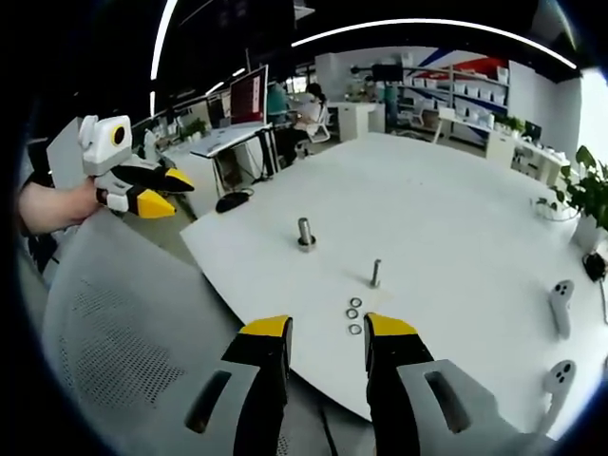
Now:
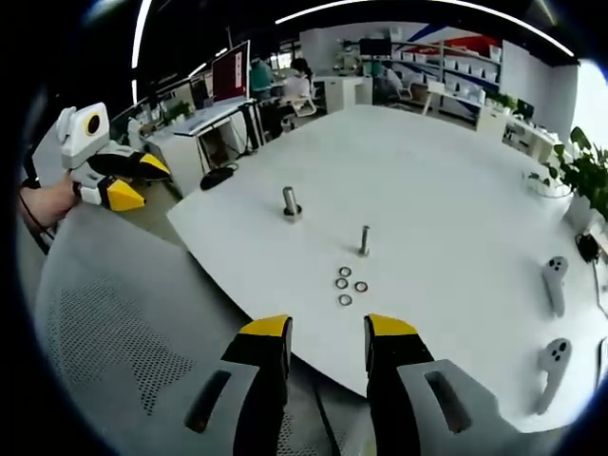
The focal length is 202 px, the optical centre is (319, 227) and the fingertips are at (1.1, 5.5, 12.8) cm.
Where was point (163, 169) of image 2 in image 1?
[189, 183]
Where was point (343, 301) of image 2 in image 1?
[352, 331]
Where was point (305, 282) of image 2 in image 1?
[317, 311]
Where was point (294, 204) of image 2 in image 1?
[308, 235]
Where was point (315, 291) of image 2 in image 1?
[326, 320]
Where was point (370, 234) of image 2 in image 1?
[382, 266]
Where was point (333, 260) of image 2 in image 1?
[345, 291]
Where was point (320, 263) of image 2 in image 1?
[332, 294]
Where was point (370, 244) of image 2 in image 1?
[381, 276]
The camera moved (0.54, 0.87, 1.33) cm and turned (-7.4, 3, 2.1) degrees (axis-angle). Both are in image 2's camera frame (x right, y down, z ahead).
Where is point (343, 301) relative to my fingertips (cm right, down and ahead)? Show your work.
In image 1: (352, 331)
Lens distortion: small
Corrected for the turn = (352, 331) rotated by (7.4, -3, -2.1) degrees = (343, 298)
Parallax in y = 298 - 301 = -3 px, too small to triangulate
Depth by eye: about 25.3 cm
Right of the camera: about 3.0 cm
Down from the camera: about 9.8 cm
Offset = (right, down, depth) - fingertips = (3.0, 9.8, 25.3) - (1.1, 5.5, 12.8) = (1.9, 4.3, 12.5) cm
Between the fingers? no
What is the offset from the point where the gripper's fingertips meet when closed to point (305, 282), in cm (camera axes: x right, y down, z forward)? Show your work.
In image 1: (317, 311)
Lens distortion: small
Corrected for the turn = (317, 311) rotated by (7.4, -3, -2.1) degrees = (309, 282)
Parallax in x = 309 - 305 = 4 px, too small to triangulate
Depth by eye: about 28.0 cm
Right of the camera: about -2.1 cm
Down from the camera: about 7.9 cm
Offset = (right, down, depth) - fingertips = (-2.1, 7.9, 28.0) - (1.1, 5.5, 12.8) = (-3.2, 2.4, 15.2) cm
Between the fingers? no
